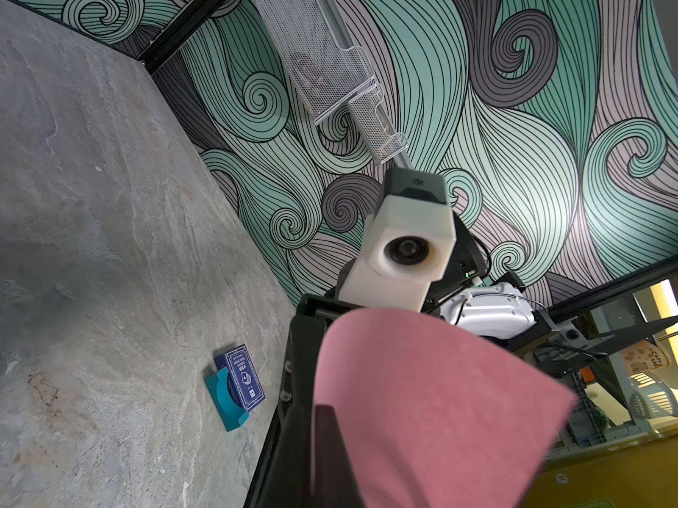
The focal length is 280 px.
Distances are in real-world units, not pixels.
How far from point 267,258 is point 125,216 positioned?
43.9 centimetres

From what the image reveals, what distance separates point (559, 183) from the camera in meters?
0.724

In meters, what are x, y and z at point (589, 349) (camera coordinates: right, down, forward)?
(0.553, 0.199, 0.693)

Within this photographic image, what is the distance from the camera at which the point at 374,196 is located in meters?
0.747

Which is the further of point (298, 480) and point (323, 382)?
point (323, 382)

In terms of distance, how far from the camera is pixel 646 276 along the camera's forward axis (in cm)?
75.8

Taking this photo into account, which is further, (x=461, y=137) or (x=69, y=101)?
(x=461, y=137)

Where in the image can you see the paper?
(437,396)

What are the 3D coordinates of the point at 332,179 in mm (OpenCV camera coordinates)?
(-22, -178, 739)

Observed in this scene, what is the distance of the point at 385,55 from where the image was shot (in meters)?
0.660

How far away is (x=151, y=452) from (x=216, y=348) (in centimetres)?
16.4

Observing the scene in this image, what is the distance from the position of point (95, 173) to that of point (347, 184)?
0.522 metres

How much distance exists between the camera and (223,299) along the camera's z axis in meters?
0.501

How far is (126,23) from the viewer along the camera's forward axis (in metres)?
0.556

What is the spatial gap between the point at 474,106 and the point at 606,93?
25.8 cm

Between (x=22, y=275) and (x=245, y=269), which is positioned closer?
(x=22, y=275)

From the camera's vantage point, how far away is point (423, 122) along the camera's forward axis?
2.284 feet

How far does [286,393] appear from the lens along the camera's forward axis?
0.458 ft
